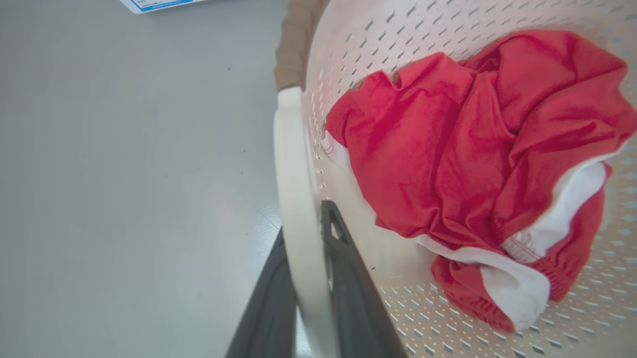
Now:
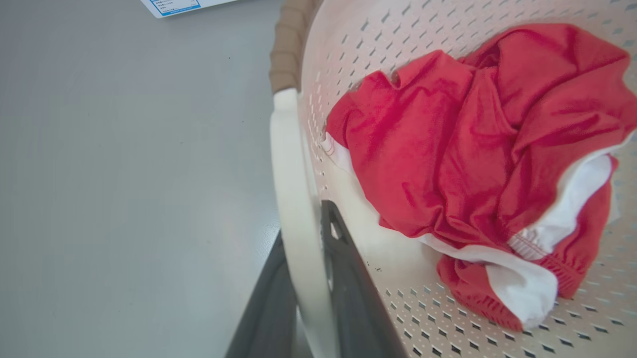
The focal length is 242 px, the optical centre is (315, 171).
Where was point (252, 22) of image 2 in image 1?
[241, 29]
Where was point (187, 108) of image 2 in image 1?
[109, 205]
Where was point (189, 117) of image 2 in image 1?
[113, 224]
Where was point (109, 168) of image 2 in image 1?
out of view
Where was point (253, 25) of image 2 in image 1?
[242, 36]
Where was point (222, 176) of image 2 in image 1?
out of view
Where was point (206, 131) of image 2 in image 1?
[144, 252]
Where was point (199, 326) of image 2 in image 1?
out of view
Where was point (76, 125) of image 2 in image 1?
out of view
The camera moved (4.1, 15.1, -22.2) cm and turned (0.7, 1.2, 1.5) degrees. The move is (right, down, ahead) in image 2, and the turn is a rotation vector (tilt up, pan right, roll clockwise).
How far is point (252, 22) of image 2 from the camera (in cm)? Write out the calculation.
In image 1: (241, 29)
Lens distortion: small
Without the rotation = (241, 29) rotated by (-0.7, -1.2, -1.5) degrees = (232, 34)
Disparity in x = 232 - 252 = -20 px
Pixels from centre = 232 - 315 = -83 px
Depth = (focal length * move right - pixels from centre * move ahead) / disparity = (242 * 4.1 - (-83) * (-22.2)) / (-20) = (992.2 - 1842.6) / (-20) = -850.4 / (-20) = 42.5 cm
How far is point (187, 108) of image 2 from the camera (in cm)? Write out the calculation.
In image 1: (109, 205)
Lens distortion: small
Without the rotation = (109, 205) rotated by (-0.7, -1.2, -1.5) degrees = (101, 214)
Disparity in y = 214 - 108 = 106 px
Pixels from centre = 214 - 171 = 43 px
Depth = (focal length * move down - pixels from centre * move ahead) / disparity = (242 * 15.1 - 43 * (-22.2)) / 106 = (3654.2 - (-954.6)) / 106 = 4608.8 / 106 = 43.5 cm
